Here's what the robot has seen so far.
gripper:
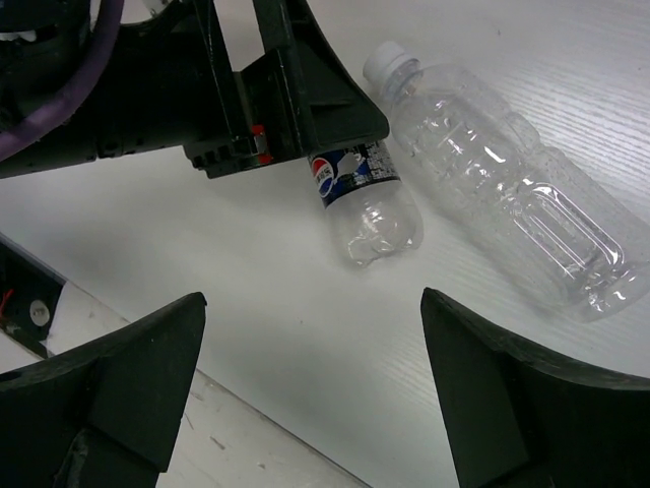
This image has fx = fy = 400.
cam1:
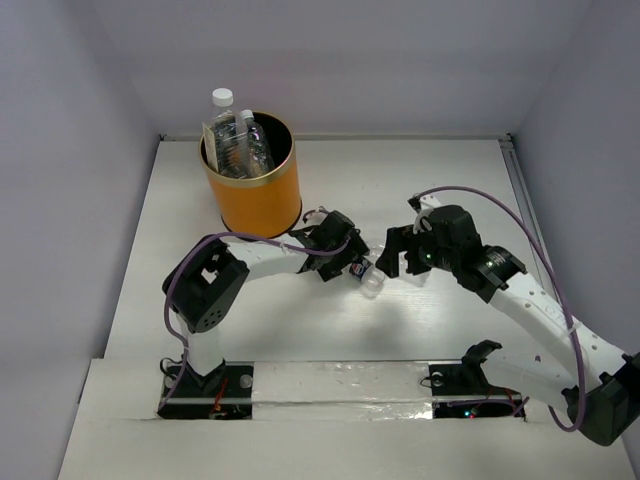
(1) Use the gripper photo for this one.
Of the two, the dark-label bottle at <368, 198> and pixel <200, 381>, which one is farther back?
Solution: pixel <200, 381>
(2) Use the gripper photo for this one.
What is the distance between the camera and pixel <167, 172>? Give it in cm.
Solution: 37.3 centimetres
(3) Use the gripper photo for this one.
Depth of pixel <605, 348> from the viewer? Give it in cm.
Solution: 25.8 centimetres
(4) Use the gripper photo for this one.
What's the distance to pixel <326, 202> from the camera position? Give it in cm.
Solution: 26.6 centimetres
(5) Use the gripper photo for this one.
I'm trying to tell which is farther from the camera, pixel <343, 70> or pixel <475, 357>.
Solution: pixel <343, 70>
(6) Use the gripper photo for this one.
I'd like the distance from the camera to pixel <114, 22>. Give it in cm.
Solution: 12.4 centimetres
